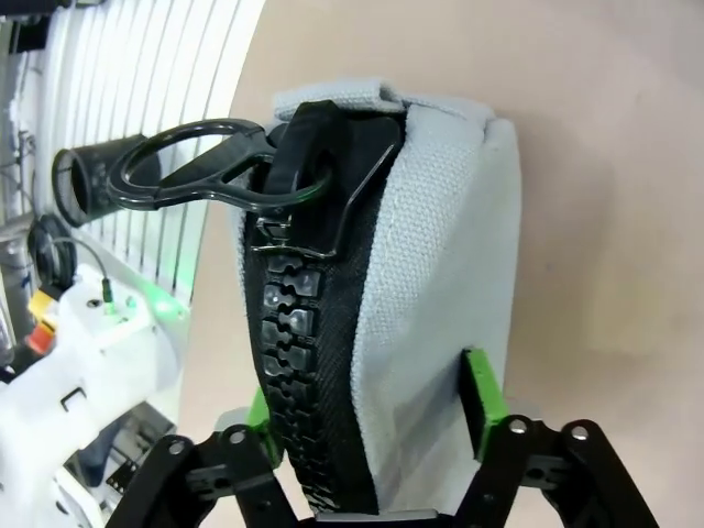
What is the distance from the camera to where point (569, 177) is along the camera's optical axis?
5.12 inches

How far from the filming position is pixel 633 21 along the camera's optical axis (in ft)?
0.322

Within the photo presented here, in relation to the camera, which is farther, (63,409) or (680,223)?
(63,409)

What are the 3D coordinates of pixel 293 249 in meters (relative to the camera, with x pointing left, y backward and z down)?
(0.012, -0.078, -0.004)

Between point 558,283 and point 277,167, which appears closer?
point 277,167

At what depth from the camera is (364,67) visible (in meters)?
0.145

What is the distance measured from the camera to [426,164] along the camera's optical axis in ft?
0.249

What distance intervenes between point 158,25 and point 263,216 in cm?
39.8

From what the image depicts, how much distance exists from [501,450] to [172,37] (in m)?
0.430

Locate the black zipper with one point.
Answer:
[293,364]

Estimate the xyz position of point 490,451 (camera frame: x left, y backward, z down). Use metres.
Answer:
(-0.034, -0.087, 0.044)

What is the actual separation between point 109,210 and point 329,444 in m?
0.379

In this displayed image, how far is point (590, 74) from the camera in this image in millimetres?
113

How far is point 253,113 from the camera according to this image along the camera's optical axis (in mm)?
171

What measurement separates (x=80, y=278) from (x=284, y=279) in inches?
21.65

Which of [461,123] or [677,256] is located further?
[677,256]

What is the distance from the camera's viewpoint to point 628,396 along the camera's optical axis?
0.146 m

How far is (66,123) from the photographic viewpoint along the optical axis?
431 mm
